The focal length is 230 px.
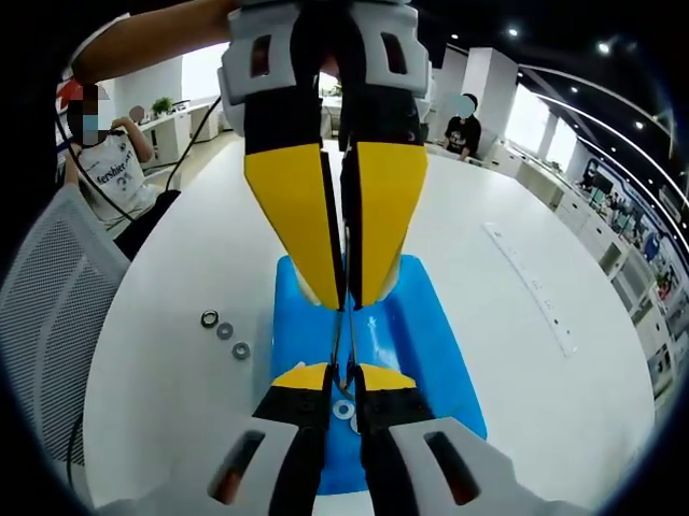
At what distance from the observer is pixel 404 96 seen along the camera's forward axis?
56mm

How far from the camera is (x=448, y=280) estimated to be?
25.9 cm

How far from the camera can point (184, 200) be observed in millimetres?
319

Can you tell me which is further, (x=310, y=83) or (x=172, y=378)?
(x=172, y=378)

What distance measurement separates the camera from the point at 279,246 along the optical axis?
0.263 metres

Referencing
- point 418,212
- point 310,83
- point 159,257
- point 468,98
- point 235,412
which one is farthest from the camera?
point 468,98

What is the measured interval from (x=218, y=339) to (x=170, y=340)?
52mm

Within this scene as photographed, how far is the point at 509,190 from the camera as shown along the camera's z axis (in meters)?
0.614

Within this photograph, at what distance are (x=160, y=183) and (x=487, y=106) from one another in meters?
4.896

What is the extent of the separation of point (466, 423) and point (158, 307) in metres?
0.285

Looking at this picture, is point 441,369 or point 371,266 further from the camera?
point 441,369

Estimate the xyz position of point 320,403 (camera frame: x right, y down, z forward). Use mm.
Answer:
(-10, 51, 70)

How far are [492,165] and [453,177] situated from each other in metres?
3.075

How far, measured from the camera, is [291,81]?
0.170ft

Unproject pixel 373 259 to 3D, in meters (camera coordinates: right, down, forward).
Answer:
(0.007, -0.001, 0.063)

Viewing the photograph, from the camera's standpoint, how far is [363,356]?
0.579ft

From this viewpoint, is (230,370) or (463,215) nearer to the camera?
(230,370)

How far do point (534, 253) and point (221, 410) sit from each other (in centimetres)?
53.6

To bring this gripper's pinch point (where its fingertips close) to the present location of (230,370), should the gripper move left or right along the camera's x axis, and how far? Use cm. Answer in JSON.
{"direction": "left", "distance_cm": 9.7}

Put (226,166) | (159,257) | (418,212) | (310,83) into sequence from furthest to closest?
1. (226,166)
2. (418,212)
3. (159,257)
4. (310,83)

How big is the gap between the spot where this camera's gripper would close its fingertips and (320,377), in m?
0.043

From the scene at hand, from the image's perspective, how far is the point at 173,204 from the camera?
308mm

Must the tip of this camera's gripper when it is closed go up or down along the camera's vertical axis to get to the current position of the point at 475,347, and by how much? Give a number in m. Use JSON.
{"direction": "down", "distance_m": 0.025}

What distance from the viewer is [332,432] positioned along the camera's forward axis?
0.418 ft

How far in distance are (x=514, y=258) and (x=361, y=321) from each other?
11.97 inches

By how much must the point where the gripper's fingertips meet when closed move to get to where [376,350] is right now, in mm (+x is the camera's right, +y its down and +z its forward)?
(21, 13, 56)

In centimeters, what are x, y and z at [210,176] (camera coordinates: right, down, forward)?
(-28.7, -18.1, 39.3)
